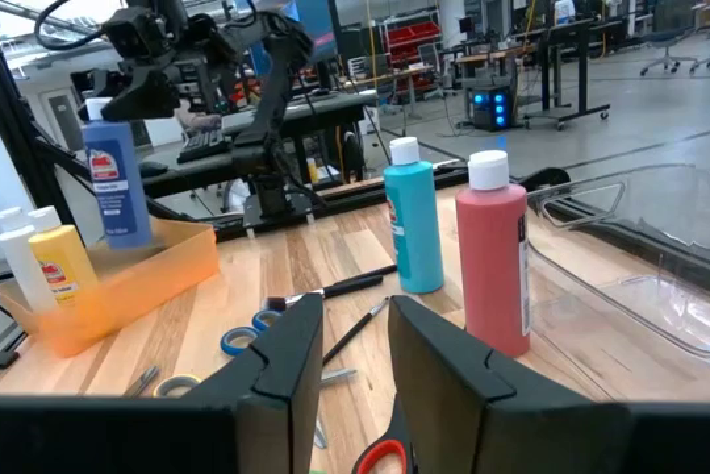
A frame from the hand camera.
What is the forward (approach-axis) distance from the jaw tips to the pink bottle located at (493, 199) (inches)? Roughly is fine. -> 8in.
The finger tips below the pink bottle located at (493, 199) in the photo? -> Yes.
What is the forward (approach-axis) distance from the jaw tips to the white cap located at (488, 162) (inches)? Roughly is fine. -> 8in.
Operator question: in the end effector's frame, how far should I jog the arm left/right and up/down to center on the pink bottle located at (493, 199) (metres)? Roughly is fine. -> Right 0.11m, down 0.02m.
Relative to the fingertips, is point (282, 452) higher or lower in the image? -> Lower.
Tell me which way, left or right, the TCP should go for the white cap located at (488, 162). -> Right.
